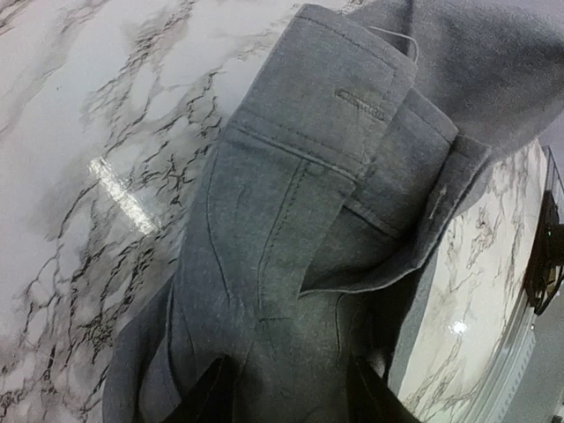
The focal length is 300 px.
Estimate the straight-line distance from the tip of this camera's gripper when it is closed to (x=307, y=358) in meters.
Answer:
0.013

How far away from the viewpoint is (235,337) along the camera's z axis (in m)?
0.091

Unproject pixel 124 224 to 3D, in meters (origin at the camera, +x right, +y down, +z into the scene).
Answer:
(-0.078, 0.003, 0.128)

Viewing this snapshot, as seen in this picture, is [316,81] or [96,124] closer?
[316,81]

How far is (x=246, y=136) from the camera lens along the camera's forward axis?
0.090 metres

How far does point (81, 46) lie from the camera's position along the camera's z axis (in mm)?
123

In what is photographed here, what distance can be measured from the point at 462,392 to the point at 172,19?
0.382m

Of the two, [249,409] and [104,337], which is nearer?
[249,409]

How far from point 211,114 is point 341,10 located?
0.511 ft

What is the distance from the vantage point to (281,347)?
98 mm

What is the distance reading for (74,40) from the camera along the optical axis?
0.398 ft

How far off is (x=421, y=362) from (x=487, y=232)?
14.6cm

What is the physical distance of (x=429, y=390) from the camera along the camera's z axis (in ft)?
0.647

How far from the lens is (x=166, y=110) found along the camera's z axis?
14.2 centimetres

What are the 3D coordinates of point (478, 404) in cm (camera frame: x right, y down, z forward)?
(20.4, 20.1, 22.9)

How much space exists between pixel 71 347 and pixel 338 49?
170 mm

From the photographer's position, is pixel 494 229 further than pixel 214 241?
Yes

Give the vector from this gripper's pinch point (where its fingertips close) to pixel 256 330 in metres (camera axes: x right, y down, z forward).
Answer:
(-0.011, -0.016, 0.000)

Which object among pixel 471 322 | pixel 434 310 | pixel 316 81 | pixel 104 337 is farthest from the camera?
pixel 471 322

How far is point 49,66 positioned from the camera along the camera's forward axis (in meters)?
0.115

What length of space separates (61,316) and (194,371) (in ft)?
0.257

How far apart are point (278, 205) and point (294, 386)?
70 mm

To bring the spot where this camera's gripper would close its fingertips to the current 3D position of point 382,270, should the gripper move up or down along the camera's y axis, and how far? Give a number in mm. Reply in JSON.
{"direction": "up", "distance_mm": 34}

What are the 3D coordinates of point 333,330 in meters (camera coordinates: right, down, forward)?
(0.018, 0.045, 0.112)

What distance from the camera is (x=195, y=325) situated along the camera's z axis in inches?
3.61

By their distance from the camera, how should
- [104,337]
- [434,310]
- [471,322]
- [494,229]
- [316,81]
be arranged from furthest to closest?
[494,229], [471,322], [434,310], [104,337], [316,81]

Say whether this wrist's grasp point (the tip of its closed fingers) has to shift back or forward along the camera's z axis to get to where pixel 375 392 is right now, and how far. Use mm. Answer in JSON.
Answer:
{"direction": "back", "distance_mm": 26}
